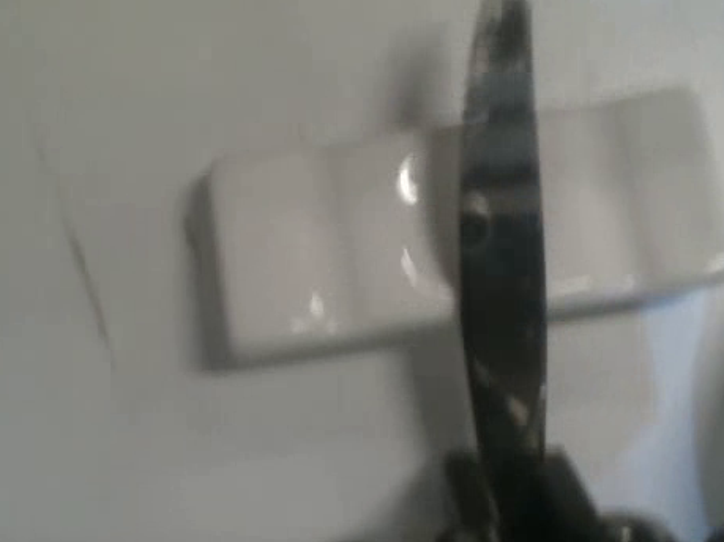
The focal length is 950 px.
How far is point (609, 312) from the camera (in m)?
0.207
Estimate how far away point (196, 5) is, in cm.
21.2
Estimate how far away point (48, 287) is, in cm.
20.8
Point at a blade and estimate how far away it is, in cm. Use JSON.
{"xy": [503, 319], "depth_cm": 18.0}
